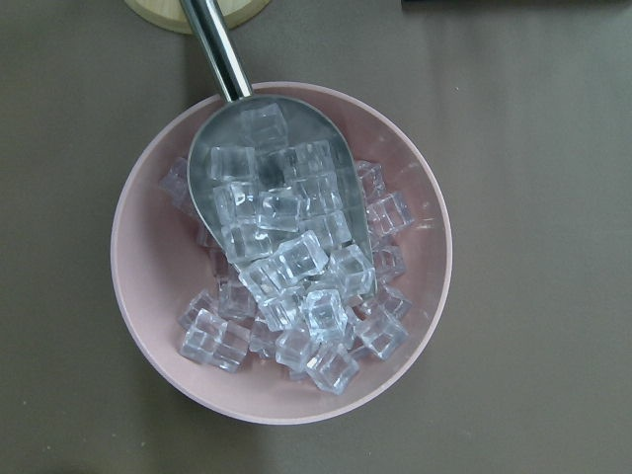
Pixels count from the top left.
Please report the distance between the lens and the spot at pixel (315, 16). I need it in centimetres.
Roughly 37.1 centimetres

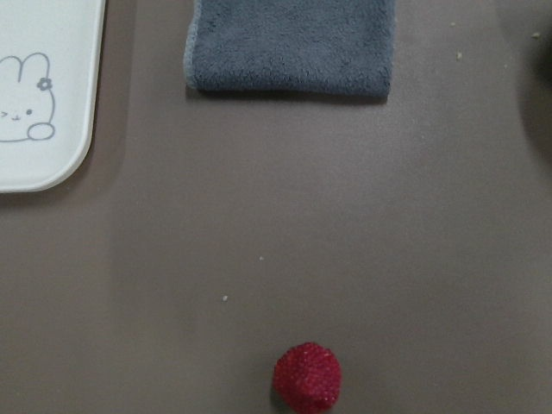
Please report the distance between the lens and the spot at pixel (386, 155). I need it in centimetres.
Roughly 22.8 centimetres

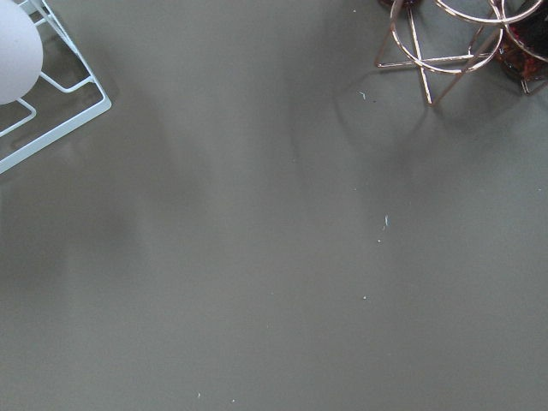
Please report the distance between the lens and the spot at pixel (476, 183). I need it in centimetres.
Roughly 34.2 centimetres

